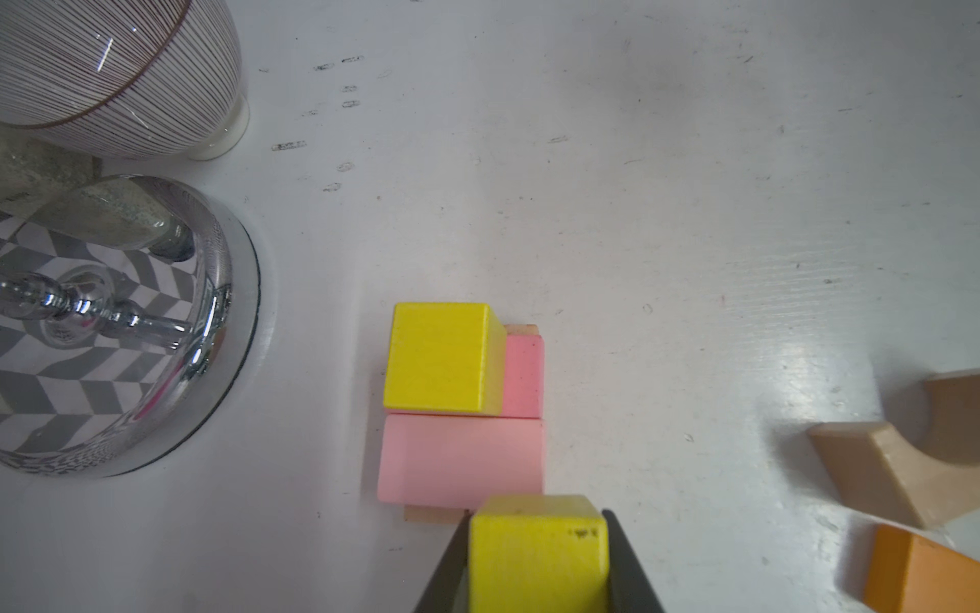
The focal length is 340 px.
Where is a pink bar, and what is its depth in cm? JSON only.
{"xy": [450, 461], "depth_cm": 12.5}
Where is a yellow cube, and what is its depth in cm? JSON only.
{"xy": [539, 539], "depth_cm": 7.3}
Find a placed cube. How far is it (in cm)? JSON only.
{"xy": [924, 578], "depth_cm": 11.1}
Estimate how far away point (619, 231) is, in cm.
16.6
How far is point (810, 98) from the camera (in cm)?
16.8
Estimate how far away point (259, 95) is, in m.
0.21
